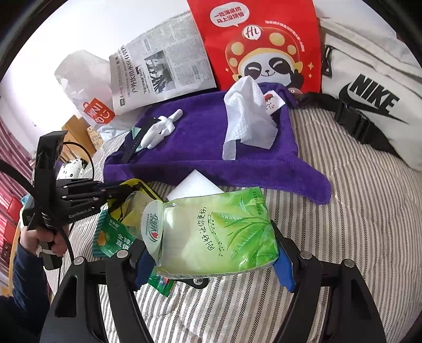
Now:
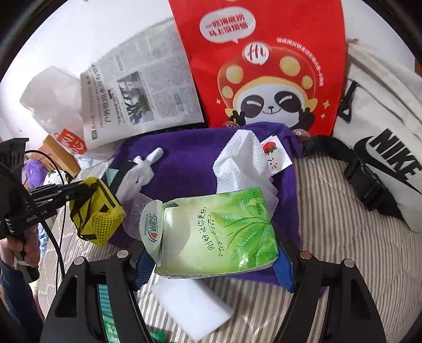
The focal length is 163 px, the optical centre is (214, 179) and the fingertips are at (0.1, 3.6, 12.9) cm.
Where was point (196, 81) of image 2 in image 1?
[209, 56]
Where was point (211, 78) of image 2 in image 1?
[220, 53]
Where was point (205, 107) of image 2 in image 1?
[216, 75]
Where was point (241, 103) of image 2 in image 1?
[244, 69]
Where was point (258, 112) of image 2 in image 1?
[258, 75]
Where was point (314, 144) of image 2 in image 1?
[305, 96]
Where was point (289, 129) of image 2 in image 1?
[284, 86]
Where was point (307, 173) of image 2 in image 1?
[301, 117]
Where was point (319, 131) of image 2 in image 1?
[309, 89]
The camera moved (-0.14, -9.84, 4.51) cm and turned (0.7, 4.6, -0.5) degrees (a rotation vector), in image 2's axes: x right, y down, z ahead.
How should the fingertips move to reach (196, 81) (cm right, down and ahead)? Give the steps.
Same point in image 1: (209, 56)
Lens distortion: too large to triangulate
Depth ≈ 22.1 cm
Right of the camera ≈ -2.8 cm
Down from the camera ≈ -15.3 cm
From the fingertips = (right, down, depth) - fingertips = (-2.8, -15.3, 22.1) - (0.1, 3.6, 12.9) = (-2.9, -18.9, 9.2) cm
If I closed now, would that point be between the fingertips? no
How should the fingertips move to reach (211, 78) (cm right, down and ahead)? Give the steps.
Same point in image 1: (220, 53)
Lens distortion: too large to triangulate
Depth ≈ 21.1 cm
Right of the camera ≈ -0.4 cm
Down from the camera ≈ -15.1 cm
From the fingertips = (right, down, depth) - fingertips = (-0.4, -15.1, 21.1) - (0.1, 3.6, 12.9) = (-0.5, -18.7, 8.2) cm
If I closed now, would that point be between the fingertips? no
